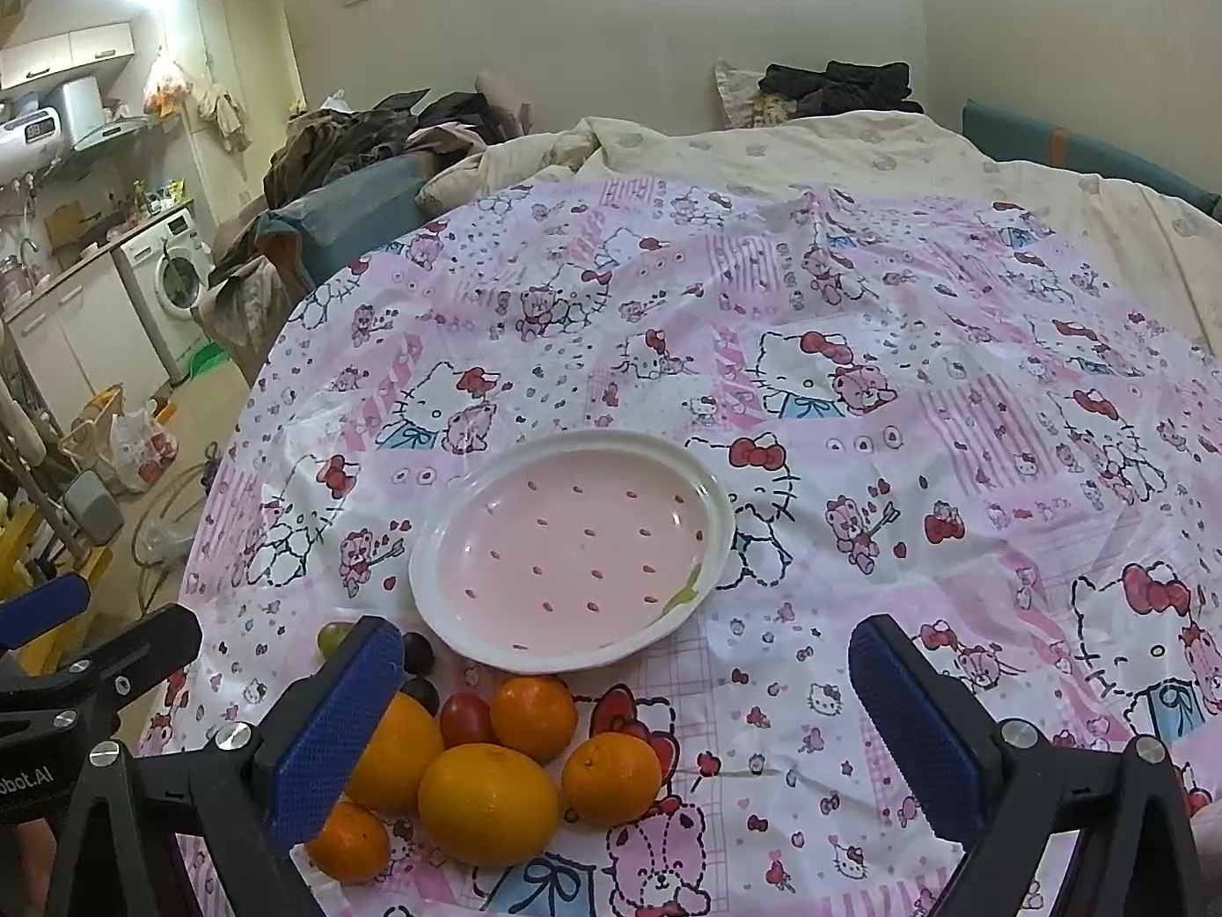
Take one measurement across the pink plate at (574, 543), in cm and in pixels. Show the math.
True size ≈ 19.4 cm
Edges: (423, 616), (721, 487)
Apparent size = √((721 − 423)² + (616 − 487)²) = 325 px
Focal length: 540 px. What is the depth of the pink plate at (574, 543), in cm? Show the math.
Depth = focal length × true size ÷ apparent size = 540 × 19.4 ÷ 325 = 32.2 cm
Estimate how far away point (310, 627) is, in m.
0.297
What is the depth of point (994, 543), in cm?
27.7
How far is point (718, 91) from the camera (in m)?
1.332
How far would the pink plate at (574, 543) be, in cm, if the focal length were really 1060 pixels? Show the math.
Depth = focal length × true size ÷ apparent size = 1060 × 19.4 ÷ 325 = 63.3 cm
